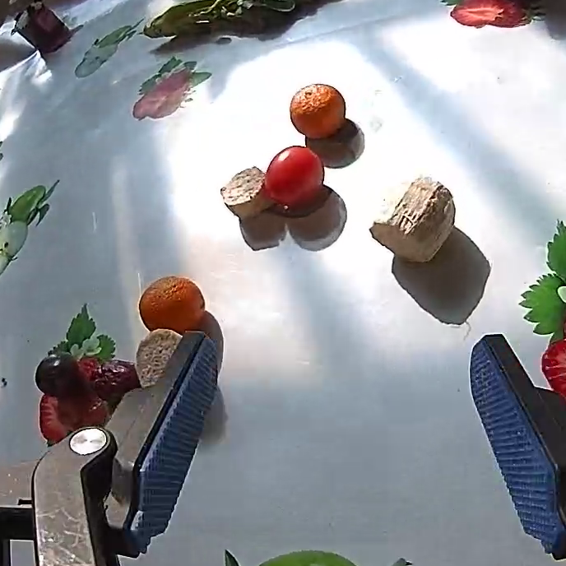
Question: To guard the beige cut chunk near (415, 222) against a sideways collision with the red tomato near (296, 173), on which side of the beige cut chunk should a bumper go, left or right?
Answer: left

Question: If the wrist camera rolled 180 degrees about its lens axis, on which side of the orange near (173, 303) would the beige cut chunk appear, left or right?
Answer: left

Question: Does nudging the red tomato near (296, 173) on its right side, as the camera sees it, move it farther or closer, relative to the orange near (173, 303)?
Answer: closer

